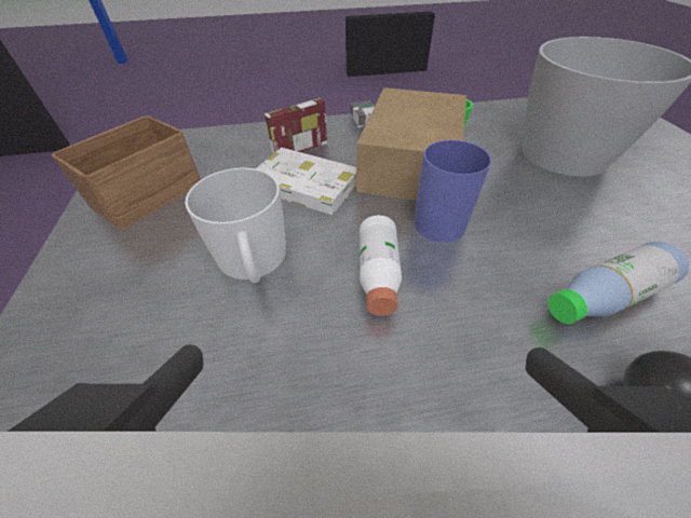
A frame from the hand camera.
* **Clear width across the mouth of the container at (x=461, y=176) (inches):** 2.7 inches
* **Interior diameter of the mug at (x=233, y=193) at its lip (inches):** 3.5 inches
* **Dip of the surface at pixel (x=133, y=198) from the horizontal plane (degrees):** 90 deg
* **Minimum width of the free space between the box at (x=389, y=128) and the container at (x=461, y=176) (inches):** 0.3 inches
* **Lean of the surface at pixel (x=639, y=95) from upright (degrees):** 4 deg
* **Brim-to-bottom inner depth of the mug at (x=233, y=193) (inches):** 3.4 inches
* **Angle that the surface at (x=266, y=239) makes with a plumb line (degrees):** 4 deg
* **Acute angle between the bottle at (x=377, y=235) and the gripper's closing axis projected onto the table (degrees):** 88 deg
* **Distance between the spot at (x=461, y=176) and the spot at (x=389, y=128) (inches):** 6.1 inches
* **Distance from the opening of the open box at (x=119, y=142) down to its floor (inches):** 3.0 inches
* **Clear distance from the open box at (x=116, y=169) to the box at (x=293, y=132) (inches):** 4.7 inches
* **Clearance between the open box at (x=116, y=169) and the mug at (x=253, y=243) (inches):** 4.8 inches
